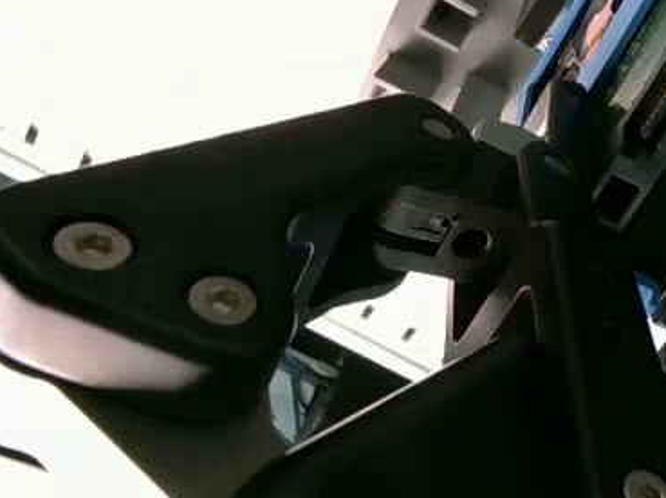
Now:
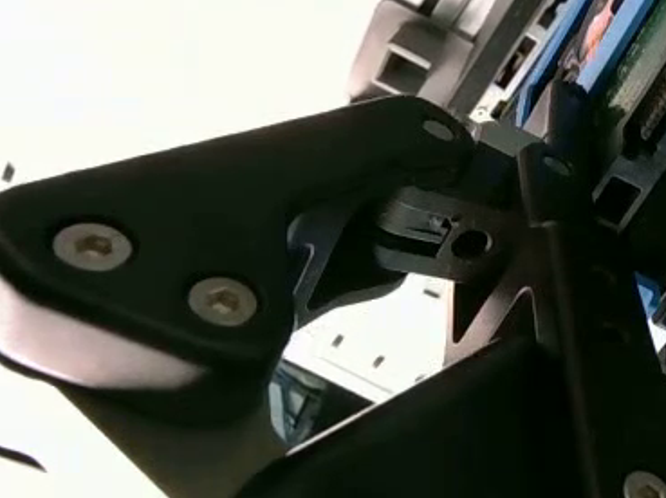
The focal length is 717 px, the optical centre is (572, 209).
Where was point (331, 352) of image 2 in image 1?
[359, 324]
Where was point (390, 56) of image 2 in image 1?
[436, 3]
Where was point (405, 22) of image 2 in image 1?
out of view
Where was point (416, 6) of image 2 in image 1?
out of view
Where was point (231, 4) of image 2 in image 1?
out of view
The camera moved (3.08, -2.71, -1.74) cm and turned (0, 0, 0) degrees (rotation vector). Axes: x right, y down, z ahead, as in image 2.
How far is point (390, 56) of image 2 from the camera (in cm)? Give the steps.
In image 1: (436, 3)
Lens distortion: small
With the camera's turn undone = (436, 3) rotated by (0, 0, 0) degrees = (436, 3)
Shift in y = 3 - 56 = -53 px
Pixels from centre = 3 - 209 = -206 px
Depth = (focal length × move down - pixels from centre × move ahead) / shift = (717 × (-2.71) - (-206) × (-1.74)) / (-53) = (-1943.07 - 358.44) / (-53) = -2301.51 / (-53) = 43.4 cm
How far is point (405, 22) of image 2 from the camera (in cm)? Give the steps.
In image 1: out of view, so can't triangulate
Depth by eye ≈ 46.0 cm
